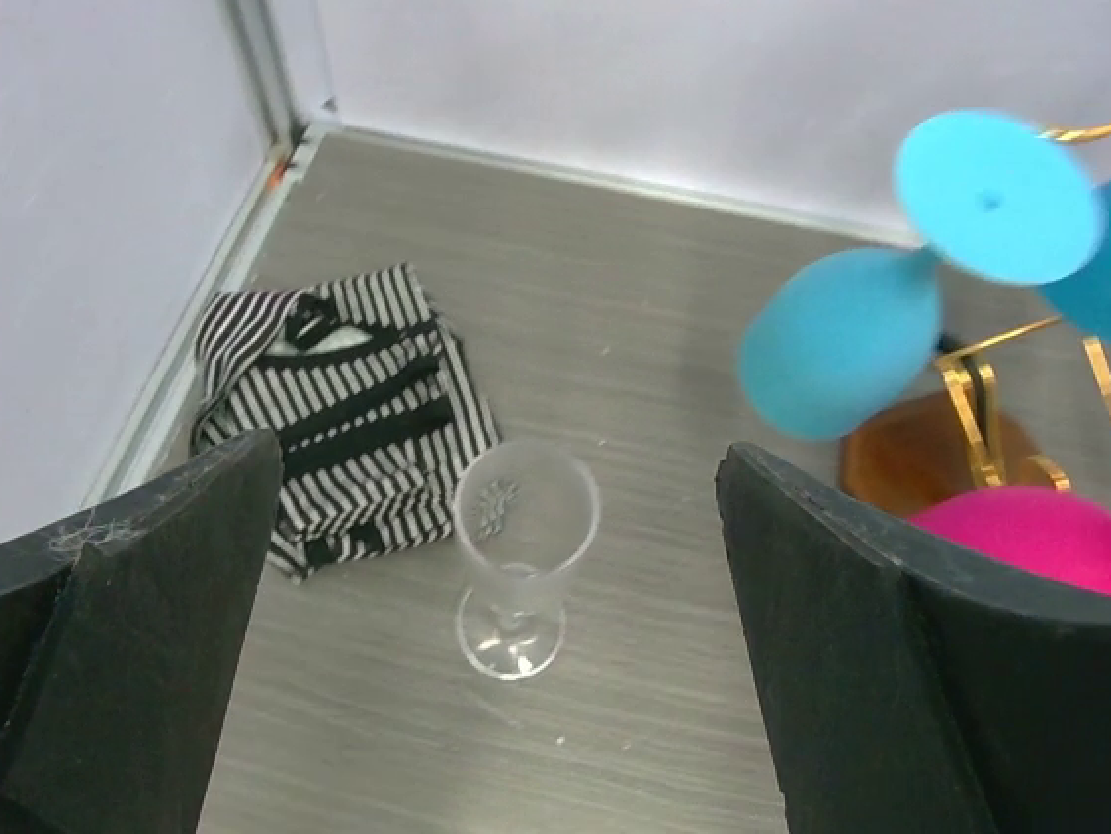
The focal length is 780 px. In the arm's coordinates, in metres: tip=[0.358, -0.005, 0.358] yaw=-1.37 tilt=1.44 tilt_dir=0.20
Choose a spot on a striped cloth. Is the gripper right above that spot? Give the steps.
Striped cloth: pixel (346, 364)
Going straight down, the gripper lands at: (486, 710)
Error right in the picture ≈ -0.101 m
Error up in the picture ≈ 0.215 m
Picture right, in the arm's axes = (cos(yaw), sin(yaw)) = (cos(-1.37), sin(-1.37)) = (0.199, -0.980)
Picture up, in the arm's axes = (-sin(yaw), cos(yaw)) = (0.980, 0.199)
Move = error right × picture right + error up × picture up = -0.101 × (0.199, -0.980) + 0.215 × (0.980, 0.199) = (0.191, 0.142) m
Goal = tip + move = (0.358, -0.005) + (0.191, 0.142) = (0.549, 0.137) m
Distance to move = √(0.191² + 0.142²) = 0.238 m
Lined up (within 0.02 m)? 0.238 ≥ 0.02, so no
